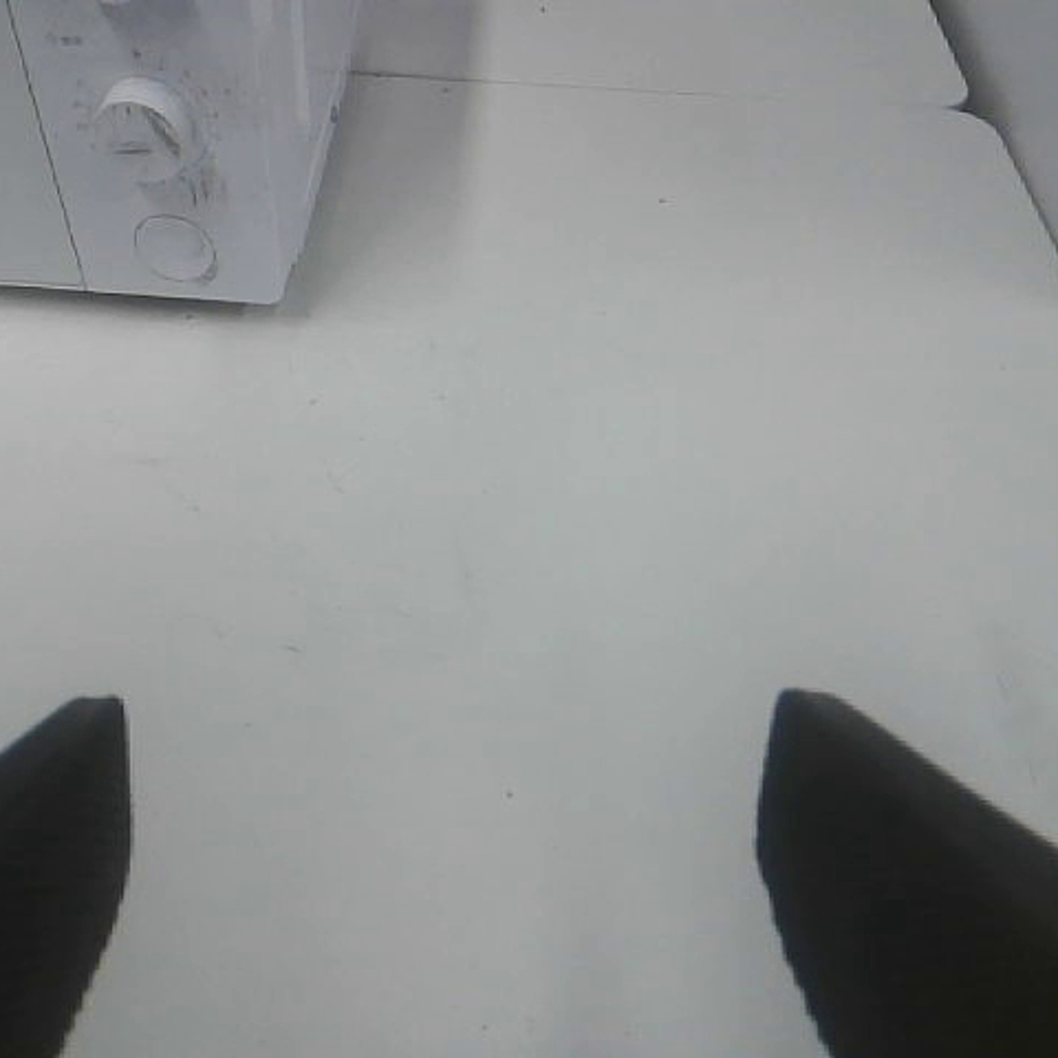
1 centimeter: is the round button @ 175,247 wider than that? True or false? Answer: true
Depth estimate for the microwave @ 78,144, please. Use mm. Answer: approx. 462 millimeters
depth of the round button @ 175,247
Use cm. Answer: approx. 49.9 centimeters
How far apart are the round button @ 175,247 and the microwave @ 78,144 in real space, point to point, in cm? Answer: approx. 5.9 centimeters
